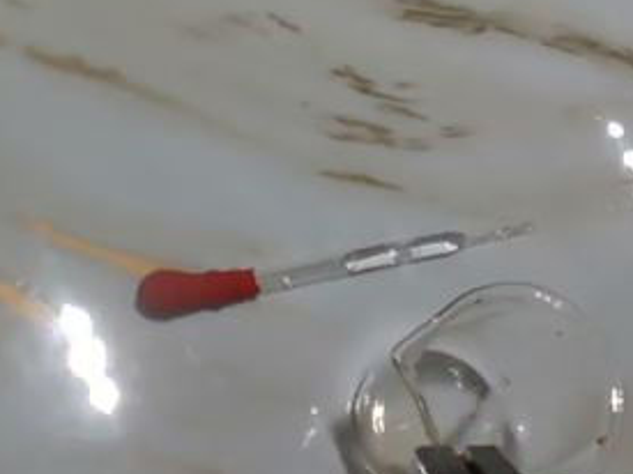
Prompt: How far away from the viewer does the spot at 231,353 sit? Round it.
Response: 33 cm

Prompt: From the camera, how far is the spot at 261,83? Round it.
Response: 36 cm

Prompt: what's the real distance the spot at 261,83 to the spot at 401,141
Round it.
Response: 5 cm

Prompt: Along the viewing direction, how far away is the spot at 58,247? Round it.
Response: 33 cm

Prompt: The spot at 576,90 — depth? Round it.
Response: 39 cm

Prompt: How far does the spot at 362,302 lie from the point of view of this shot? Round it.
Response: 35 cm

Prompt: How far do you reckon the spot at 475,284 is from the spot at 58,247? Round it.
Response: 14 cm

